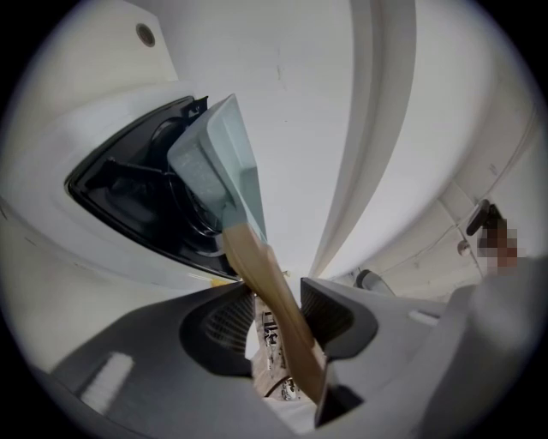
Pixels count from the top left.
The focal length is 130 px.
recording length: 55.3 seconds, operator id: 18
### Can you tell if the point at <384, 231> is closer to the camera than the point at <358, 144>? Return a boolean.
False

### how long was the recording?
the recording was 55.3 seconds long.

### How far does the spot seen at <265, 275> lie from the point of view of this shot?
7.7 centimeters, roughly.

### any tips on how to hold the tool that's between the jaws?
keep a firm grip on the tan handle so it doesn't twist or slip.

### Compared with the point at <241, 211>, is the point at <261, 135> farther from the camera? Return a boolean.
True

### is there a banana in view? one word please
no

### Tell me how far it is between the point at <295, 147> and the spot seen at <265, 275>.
Around 56.7 centimeters.

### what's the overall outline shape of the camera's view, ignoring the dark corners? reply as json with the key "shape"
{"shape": "round"}

